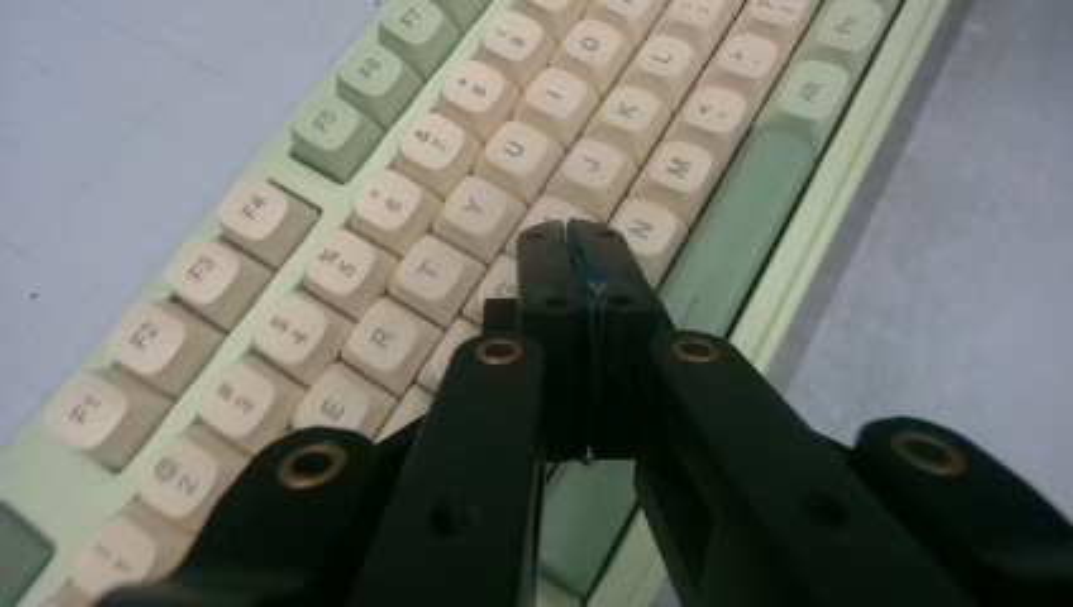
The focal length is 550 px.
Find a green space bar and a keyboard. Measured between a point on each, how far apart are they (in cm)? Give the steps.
Green space bar: pixel (750, 206), depth ≈ 12.8 cm
Keyboard: pixel (679, 120), depth ≈ 13.8 cm
Offset in the image plane ≈ 2.7 cm
Depth offset = 13.8 − 12.8 = 1.0 cm
Total distance = √(offset in the image plane² + depth offset²) = √(2.7² + 1.0²) = 2.9 cm
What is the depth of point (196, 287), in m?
0.127
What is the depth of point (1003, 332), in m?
0.138
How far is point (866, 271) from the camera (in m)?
0.147
